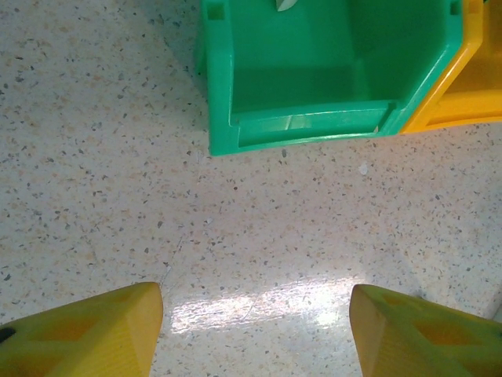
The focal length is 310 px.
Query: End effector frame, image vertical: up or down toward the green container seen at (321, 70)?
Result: up
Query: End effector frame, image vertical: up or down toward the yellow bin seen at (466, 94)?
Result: up
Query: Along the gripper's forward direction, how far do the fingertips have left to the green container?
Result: 15.6 centimetres
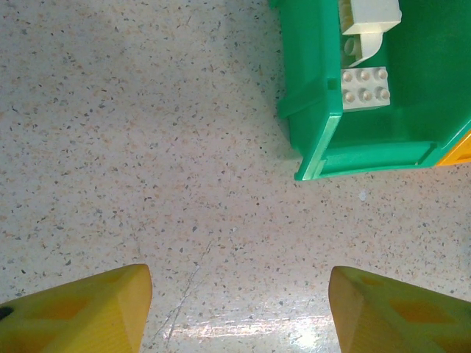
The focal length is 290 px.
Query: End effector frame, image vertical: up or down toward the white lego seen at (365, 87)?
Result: up
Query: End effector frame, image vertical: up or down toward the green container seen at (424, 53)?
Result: up
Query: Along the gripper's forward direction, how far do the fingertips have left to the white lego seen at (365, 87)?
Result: 16.9 centimetres
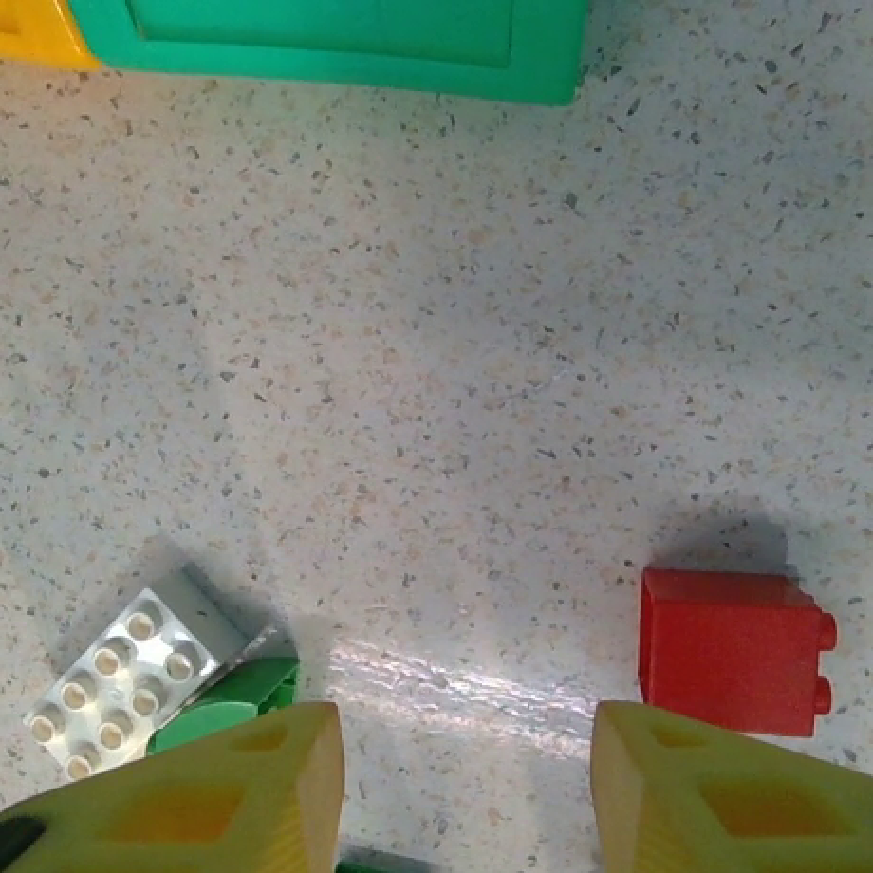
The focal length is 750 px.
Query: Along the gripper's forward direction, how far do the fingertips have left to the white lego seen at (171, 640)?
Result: 10.0 centimetres
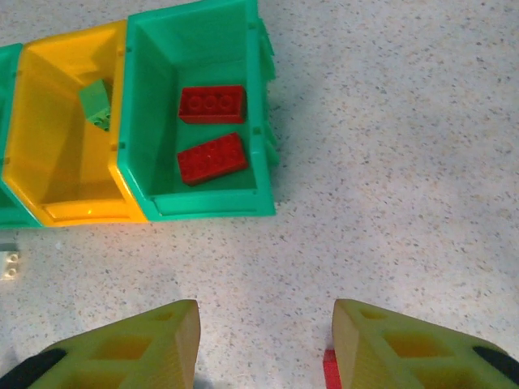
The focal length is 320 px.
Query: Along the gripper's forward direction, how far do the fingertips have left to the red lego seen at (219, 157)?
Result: 21.3 centimetres
